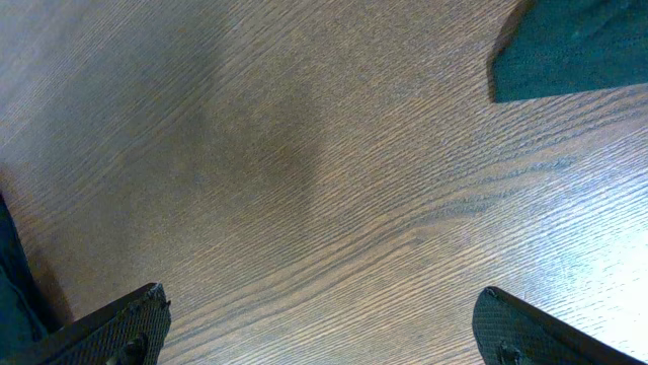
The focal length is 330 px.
Prompt: By how much, and which way, is the fabric near (x=577, y=50) off to the side of the gripper (meters)? Return JSON. Count right as positive.
Response: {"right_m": 0.143}

Prompt: Distance the end effector must still advance to draw level with the fabric near (x=577, y=50) (meters)? Return JSON.
Response: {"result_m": 0.125}

